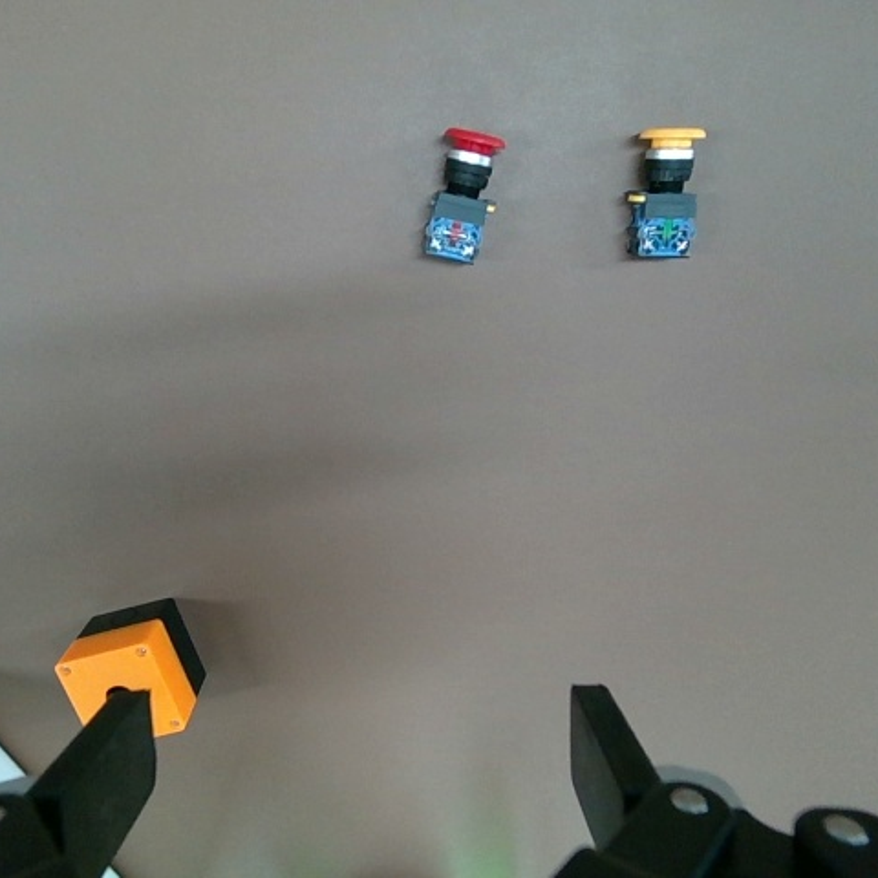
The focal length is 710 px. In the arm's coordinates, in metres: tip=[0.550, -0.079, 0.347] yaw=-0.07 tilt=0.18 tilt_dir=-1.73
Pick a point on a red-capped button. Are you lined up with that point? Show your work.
Red-capped button: at (474, 141)
Spot straight below the gripper: (395, 380)
Offset right in the image ~ 0.050 m
Offset up in the image ~ 0.153 m
Image right, in the arm's axes = (cos(yaw), sin(yaw)) = (cos(-0.07), sin(-0.07)) = (0.998, -0.070)
Image up, in the arm's axes = (-sin(yaw), cos(yaw)) = (0.070, 0.998)
Move = offset right * image right + offset up * image up = 0.050 * (0.998, -0.070) + 0.153 * (0.070, 0.998) = (0.061, 0.149) m
Goal = tip + move = (0.550, -0.079) + (0.061, 0.149) = (0.611, 0.070) m
Length of the move = sqrt(0.061**2 + 0.149**2) = 0.161 m
Lined up (within 0.02 m)? 0.161 >= 0.02, so no
